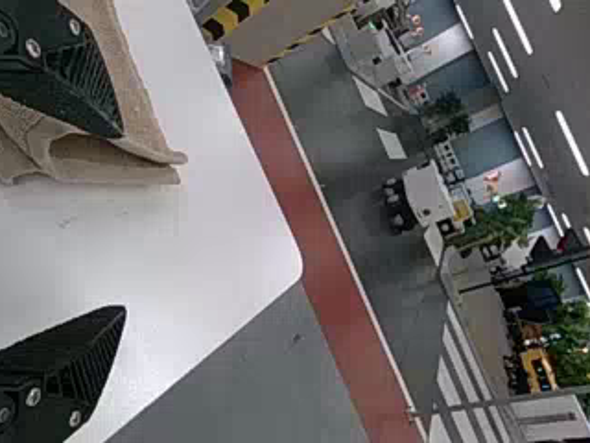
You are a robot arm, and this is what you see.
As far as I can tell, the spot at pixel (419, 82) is 12.87 m from the camera.
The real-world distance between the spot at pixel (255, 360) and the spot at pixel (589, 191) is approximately 8.52 m.
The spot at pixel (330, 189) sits 3.46 m from the camera.
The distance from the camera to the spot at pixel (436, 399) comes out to 3.73 m.
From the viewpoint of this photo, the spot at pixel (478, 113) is 12.93 m away.
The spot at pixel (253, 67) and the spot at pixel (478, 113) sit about 11.92 m from each other.
